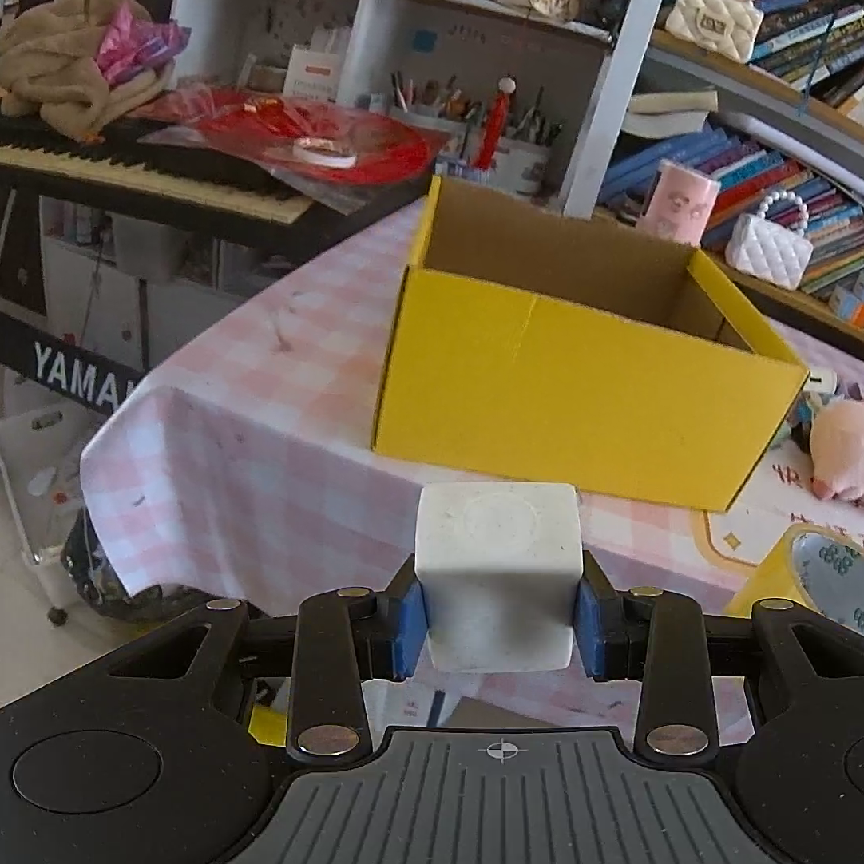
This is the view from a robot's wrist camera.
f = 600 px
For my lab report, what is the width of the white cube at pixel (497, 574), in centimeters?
About 3.4 centimeters across.
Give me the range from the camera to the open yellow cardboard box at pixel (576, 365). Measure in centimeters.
Its depth is about 32.3 centimeters.
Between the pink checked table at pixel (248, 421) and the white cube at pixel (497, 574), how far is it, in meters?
Best guess: 0.265 meters.
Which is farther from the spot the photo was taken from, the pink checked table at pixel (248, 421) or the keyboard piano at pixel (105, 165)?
The keyboard piano is further.
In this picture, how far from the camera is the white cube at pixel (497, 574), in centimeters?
It's 12.1 centimeters away.
